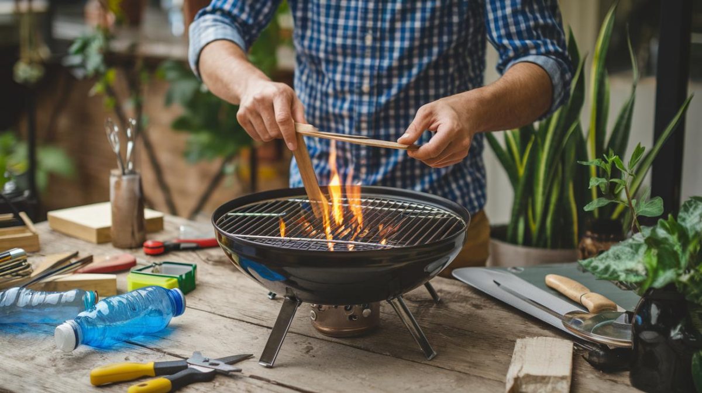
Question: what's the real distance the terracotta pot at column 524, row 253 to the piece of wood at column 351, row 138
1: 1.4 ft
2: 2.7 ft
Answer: 2

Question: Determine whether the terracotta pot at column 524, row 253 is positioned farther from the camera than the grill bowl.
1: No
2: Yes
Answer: 2

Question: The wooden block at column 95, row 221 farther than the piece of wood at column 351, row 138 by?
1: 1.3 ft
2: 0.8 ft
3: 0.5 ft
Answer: 1

